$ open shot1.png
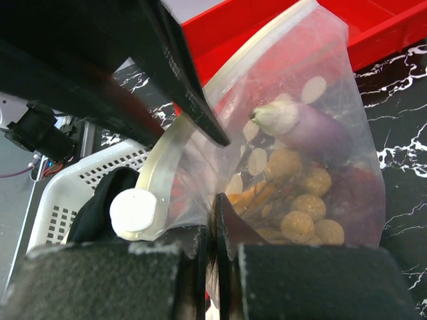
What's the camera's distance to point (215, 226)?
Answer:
Approx. 98 mm.
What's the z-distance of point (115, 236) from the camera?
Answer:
Approx. 286 mm.
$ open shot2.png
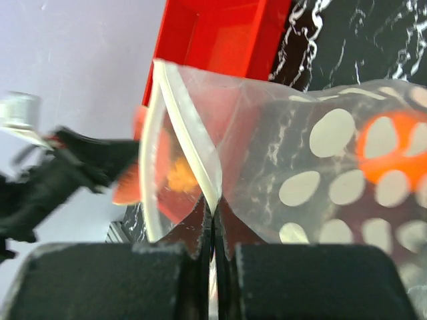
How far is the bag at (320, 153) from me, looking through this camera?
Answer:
Approx. 366 mm.
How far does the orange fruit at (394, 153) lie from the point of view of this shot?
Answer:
Approx. 301 mm.
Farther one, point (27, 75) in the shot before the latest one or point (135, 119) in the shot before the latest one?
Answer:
Point (135, 119) in the shot before the latest one.
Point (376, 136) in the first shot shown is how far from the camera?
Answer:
Approx. 363 mm.
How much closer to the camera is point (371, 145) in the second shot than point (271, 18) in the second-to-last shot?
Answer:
263 mm.
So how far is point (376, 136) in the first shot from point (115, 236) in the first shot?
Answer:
Approx. 364 mm.
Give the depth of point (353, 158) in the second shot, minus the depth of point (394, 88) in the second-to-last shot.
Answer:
-58 mm.
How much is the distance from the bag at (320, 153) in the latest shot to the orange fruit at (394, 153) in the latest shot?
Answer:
Approx. 90 mm.
